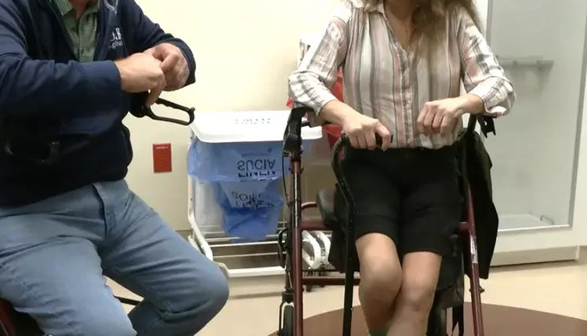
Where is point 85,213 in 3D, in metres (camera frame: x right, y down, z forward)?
(-0.45, 0.10, 1.80)

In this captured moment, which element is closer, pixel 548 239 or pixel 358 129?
pixel 358 129

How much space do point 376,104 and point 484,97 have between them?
0.90 ft

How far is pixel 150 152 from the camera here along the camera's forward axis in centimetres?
342

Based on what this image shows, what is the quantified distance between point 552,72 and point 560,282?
835 millimetres

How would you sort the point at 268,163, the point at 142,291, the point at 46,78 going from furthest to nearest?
the point at 268,163, the point at 142,291, the point at 46,78

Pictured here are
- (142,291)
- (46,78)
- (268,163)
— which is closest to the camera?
(46,78)

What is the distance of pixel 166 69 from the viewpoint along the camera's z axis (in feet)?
5.98

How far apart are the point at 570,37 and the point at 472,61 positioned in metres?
1.26

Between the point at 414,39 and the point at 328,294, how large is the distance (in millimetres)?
1171

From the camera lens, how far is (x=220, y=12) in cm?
338

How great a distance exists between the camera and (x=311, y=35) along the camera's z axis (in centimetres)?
331

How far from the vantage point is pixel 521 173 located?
360cm

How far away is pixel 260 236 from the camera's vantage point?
10.4 feet

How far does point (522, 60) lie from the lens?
135 inches

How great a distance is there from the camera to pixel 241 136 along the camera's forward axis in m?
2.97

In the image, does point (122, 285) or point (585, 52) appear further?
point (585, 52)

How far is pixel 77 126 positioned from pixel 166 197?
174 cm

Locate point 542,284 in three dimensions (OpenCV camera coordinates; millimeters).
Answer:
(927, 435, 3200)

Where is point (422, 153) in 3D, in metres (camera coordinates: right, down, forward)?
(0.33, -0.04, 2.21)

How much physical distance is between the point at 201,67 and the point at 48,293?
188 cm

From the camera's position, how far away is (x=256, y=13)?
11.3 ft

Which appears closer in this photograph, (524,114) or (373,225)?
(373,225)
